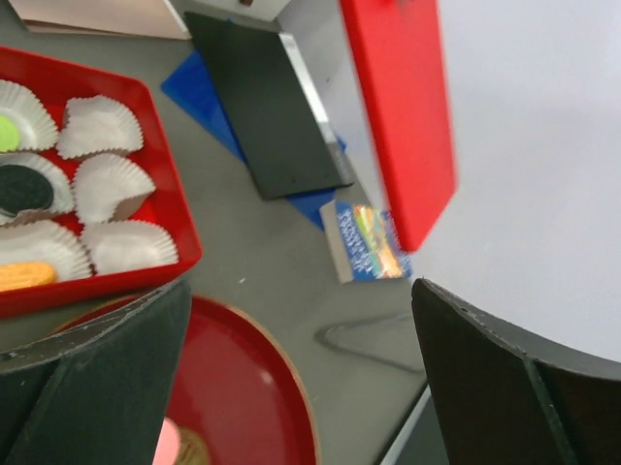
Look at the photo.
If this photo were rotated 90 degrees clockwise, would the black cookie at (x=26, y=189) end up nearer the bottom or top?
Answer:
top
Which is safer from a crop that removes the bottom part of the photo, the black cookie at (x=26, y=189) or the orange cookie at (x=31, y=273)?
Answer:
the black cookie
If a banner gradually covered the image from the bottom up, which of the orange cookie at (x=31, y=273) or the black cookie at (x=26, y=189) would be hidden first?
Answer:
the orange cookie
